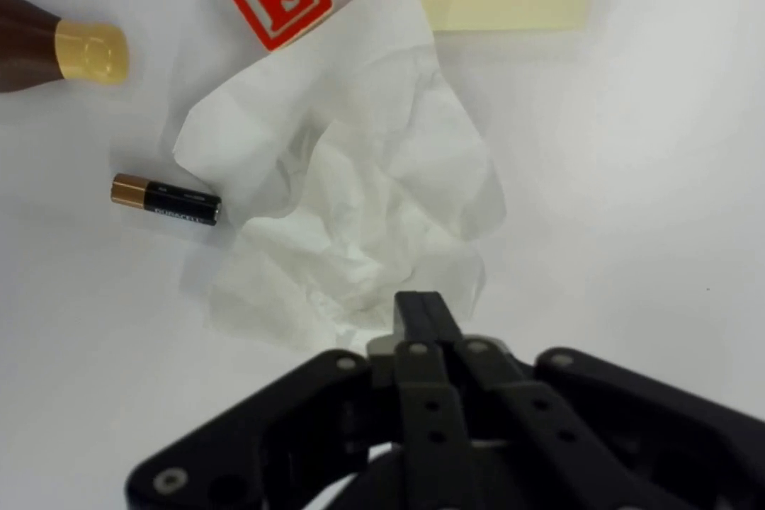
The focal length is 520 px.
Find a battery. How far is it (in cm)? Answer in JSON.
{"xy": [168, 200], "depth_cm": 23.0}
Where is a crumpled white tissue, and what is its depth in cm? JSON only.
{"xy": [360, 227], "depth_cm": 22.3}
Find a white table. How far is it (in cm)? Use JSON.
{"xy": [614, 212], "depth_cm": 24.1}
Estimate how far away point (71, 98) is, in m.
0.23
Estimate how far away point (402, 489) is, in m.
0.08
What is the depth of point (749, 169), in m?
0.23
